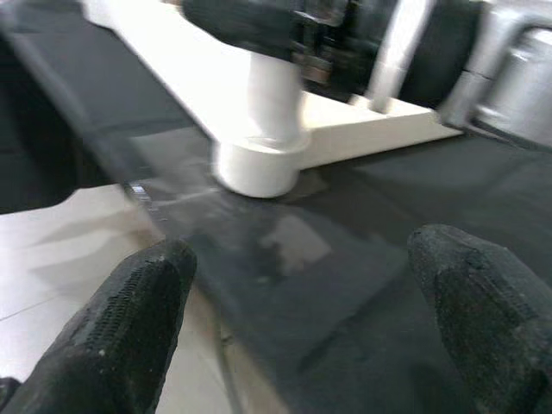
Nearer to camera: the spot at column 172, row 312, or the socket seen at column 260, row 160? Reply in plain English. Looks like the spot at column 172, row 312.
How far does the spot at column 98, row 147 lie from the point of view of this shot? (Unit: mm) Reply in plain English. Close to 231 mm.
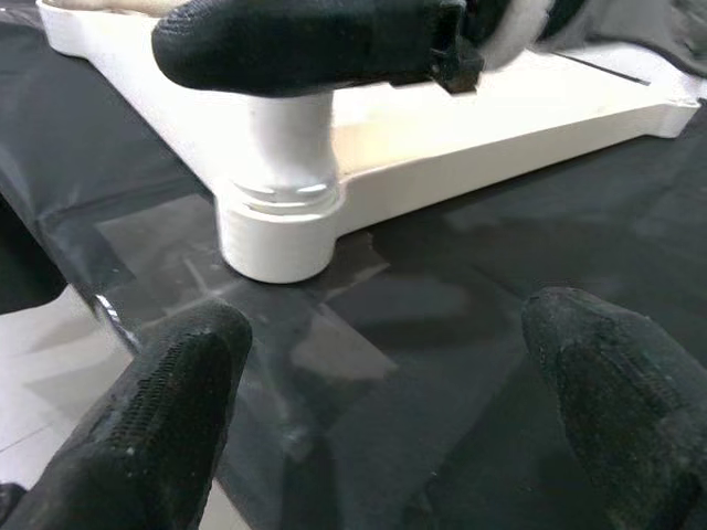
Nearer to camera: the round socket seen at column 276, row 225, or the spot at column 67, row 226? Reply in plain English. Looks like the round socket seen at column 276, row 225.
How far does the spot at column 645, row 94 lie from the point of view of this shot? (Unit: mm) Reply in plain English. Close to 467 mm.
